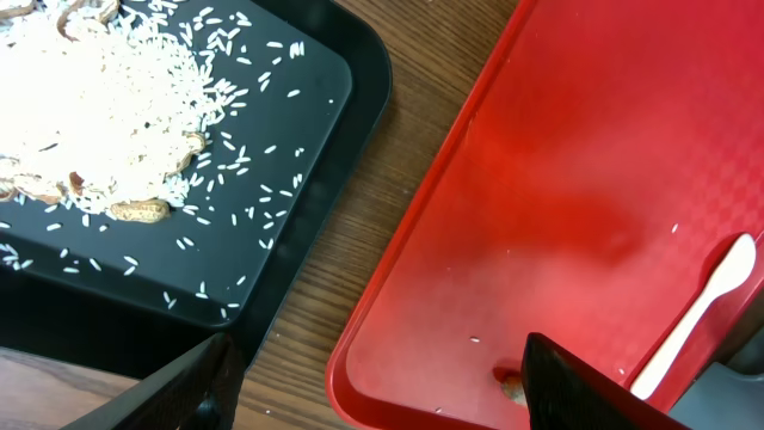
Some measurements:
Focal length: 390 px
Operator: gripper has to go left to reach the black tray near (322, 108)? Return a boolean.
Robot: True
Operator: Is the black tray near (322, 108) still farther away than 58 mm along the line the tool tip is pointing? Return a boolean.
Robot: True
Operator: by how far is the black tray near (322, 108) above or below the gripper axis in the wrist cam image
(in mm) Digits only. Use signs: + is down.
Robot: -35
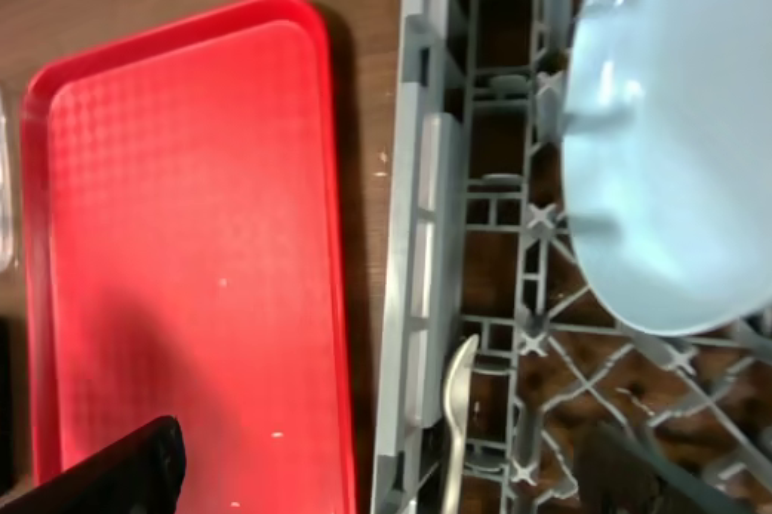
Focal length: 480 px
Operator: gripper has to go left to reach the white spoon near (457, 430)? Return a boolean.
Robot: False
Operator: Is the pale bowl near (711, 163) still farther away than 40 mm along the line the tool tip is pointing? Return a boolean.
Robot: True
Operator: by how far is the pale bowl near (711, 163) above or below the gripper axis in the wrist cam image
(in mm) Digits only. Count down as positive.
Robot: -34
